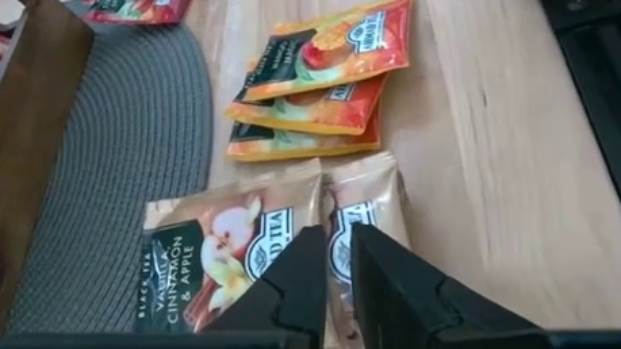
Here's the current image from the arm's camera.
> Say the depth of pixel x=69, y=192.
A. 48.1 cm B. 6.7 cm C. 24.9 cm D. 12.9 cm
C
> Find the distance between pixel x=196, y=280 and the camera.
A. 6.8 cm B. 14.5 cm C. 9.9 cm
B
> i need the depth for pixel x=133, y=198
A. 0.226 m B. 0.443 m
A
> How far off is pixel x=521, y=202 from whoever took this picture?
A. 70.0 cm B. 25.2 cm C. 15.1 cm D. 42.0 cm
C
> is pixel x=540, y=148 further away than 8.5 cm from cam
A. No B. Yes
B
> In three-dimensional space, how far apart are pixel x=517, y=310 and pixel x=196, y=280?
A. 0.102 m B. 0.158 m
A
